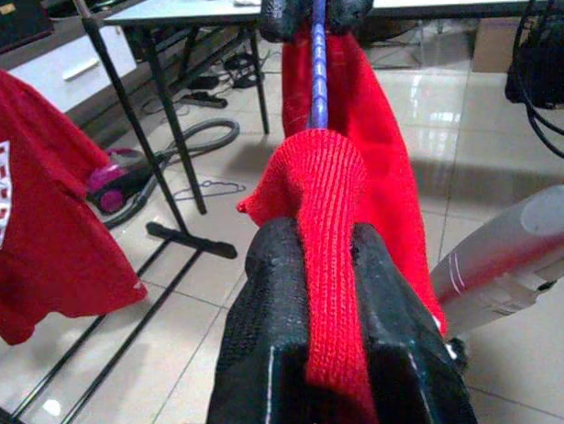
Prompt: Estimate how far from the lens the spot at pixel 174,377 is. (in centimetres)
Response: Around 95.6 centimetres.

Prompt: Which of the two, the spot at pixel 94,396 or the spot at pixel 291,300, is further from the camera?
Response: I think the spot at pixel 94,396.

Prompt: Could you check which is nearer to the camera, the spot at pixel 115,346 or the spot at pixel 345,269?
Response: That's the spot at pixel 345,269.

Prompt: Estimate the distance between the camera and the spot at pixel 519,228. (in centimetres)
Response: 38.9 centimetres.

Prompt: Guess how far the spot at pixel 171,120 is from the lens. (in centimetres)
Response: 115.0 centimetres or so.

